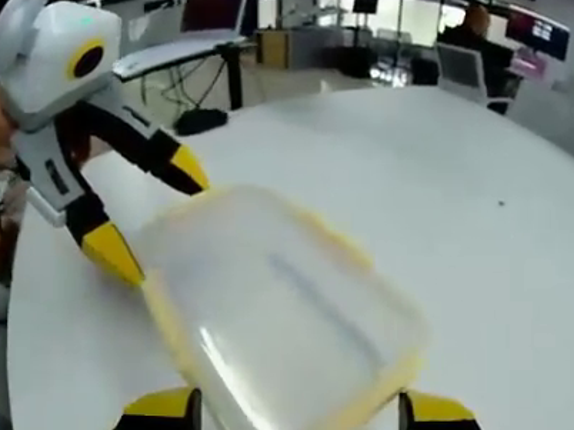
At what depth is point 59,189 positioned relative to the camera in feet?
0.466

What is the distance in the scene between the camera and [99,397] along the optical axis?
0.506 feet

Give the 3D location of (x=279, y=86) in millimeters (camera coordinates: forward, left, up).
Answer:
(3638, 104, 1657)

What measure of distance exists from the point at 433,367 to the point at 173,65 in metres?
0.607

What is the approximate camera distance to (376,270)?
24.4cm

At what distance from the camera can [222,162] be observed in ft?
1.344

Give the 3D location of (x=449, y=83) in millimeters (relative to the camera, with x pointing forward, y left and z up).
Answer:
(1864, -1171, 1020)

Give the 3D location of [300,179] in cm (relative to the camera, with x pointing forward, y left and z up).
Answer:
(36.6, -1.6, 4.4)

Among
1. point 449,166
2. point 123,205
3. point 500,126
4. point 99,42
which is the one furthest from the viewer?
point 500,126

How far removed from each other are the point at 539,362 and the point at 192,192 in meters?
0.314

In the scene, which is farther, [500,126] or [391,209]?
[500,126]

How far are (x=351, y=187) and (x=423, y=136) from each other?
0.837 ft

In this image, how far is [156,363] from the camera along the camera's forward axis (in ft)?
0.591

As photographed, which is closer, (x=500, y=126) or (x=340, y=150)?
(x=340, y=150)

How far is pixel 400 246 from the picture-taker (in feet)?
0.886

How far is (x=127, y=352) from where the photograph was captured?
7.33 inches

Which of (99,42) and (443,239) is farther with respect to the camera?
(443,239)

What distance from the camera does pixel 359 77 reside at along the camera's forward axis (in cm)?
425.7

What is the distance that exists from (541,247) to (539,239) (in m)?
0.016

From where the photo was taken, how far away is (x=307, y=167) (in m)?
0.390

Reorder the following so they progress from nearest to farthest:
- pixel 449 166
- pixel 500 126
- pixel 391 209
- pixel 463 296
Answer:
pixel 463 296 < pixel 391 209 < pixel 449 166 < pixel 500 126

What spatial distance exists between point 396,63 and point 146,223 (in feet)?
16.419

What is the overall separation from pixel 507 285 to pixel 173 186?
30.8 cm
